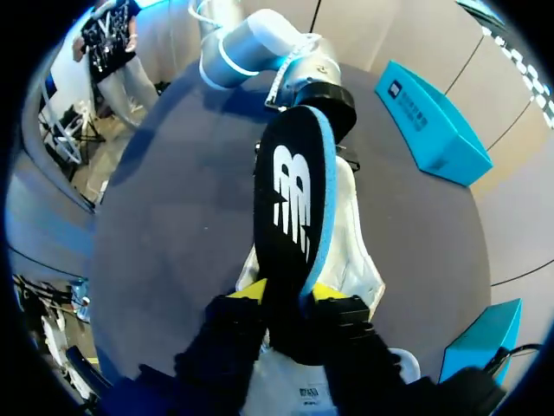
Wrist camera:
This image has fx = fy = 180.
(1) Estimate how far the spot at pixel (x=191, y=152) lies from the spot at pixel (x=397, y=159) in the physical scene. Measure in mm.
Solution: 404 mm
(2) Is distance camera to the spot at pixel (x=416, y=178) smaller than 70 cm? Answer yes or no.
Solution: yes
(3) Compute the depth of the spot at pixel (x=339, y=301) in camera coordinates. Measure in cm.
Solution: 8.1 cm
